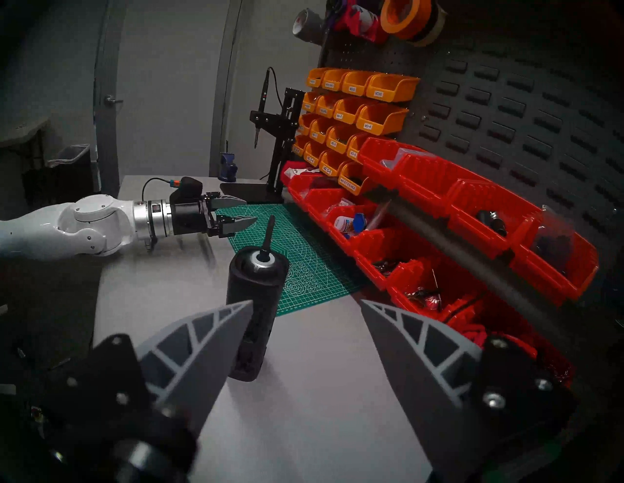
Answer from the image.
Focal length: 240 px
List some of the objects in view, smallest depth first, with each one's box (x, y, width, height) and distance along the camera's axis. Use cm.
red storage bin: [446, 180, 94, 78]; 33.4 cm
red storage bin: [397, 153, 90, 65]; 42.9 cm
red storage bin: [358, 138, 77, 51]; 47.4 cm
orange storage bin: [366, 74, 54, 28]; 53.0 cm
green cutting mat: [217, 204, 151, 112]; 57.6 cm
orange storage bin: [356, 103, 53, 33]; 58.3 cm
orange storage bin: [342, 71, 35, 25]; 59.9 cm
orange storage bin: [333, 97, 44, 27]; 64.4 cm
orange storage bin: [321, 69, 30, 23]; 65.6 cm
orange storage bin: [326, 124, 35, 30]; 68.1 cm
orange storage bin: [315, 93, 30, 26]; 70.7 cm
orange storage bin: [306, 67, 26, 20]; 71.6 cm
orange storage bin: [319, 150, 32, 28]; 71.7 cm
black metal stand: [220, 88, 84, 116]; 72.5 cm
orange storage bin: [310, 117, 26, 27]; 74.8 cm
orange storage bin: [302, 91, 21, 21]; 76.7 cm
orange storage bin: [297, 113, 23, 23]; 80.5 cm
orange storage bin: [292, 135, 19, 22]; 81.6 cm
blue object: [218, 152, 20, 30]; 86.3 cm

